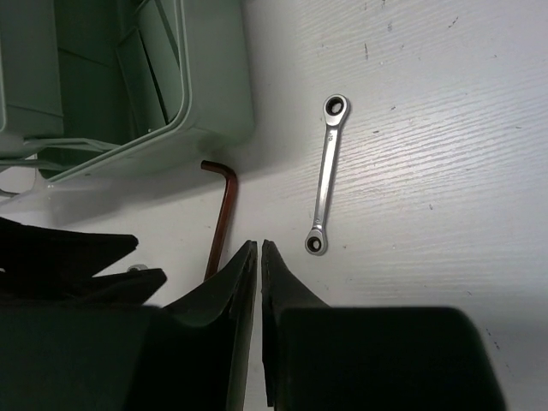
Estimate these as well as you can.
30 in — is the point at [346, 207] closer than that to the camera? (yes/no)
yes
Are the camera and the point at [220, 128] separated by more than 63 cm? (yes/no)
no
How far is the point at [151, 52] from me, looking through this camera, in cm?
The camera is 40.4 cm from the point at [151, 52].
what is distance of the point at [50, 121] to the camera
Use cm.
Somewhere near 28.7 cm.
